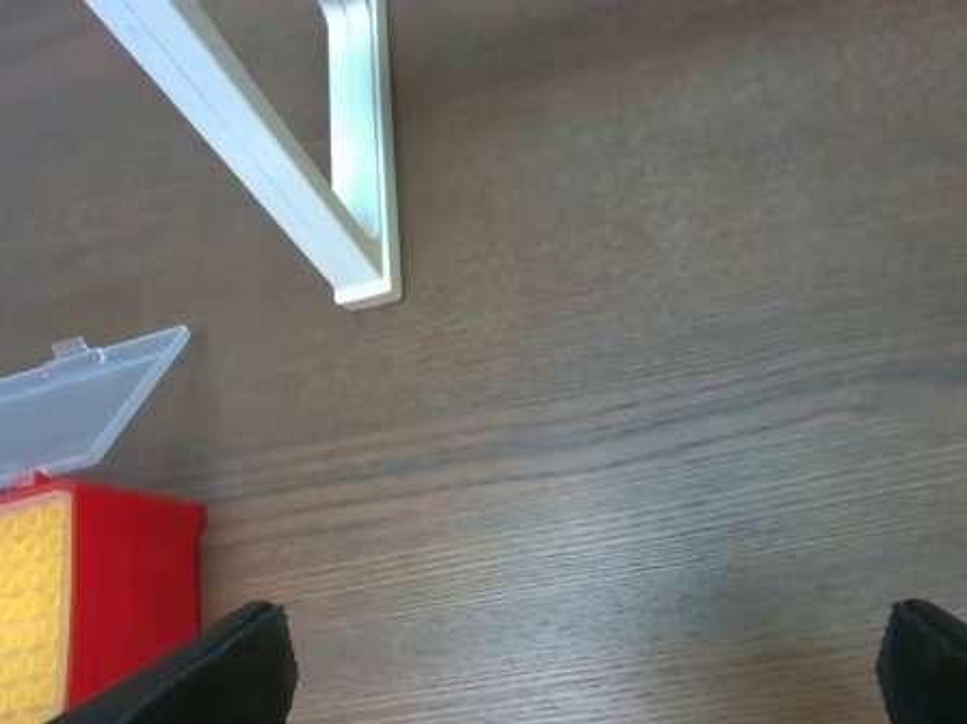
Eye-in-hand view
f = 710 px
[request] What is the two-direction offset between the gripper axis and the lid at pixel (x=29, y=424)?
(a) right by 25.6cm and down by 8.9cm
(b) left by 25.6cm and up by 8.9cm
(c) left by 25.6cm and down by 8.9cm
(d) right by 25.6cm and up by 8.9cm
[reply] (c) left by 25.6cm and down by 8.9cm
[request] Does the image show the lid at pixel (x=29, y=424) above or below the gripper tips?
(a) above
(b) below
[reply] (a) above
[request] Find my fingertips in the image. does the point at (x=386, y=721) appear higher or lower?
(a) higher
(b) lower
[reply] (b) lower
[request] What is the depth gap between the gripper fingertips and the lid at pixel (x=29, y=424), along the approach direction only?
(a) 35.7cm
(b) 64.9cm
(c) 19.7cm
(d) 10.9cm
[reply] (c) 19.7cm
